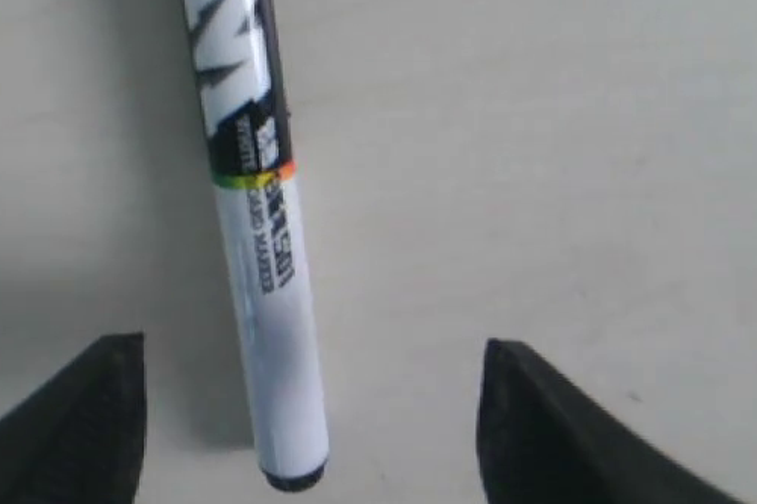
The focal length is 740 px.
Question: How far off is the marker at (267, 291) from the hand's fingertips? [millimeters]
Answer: Around 23 millimeters

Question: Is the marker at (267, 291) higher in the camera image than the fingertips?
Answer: Yes

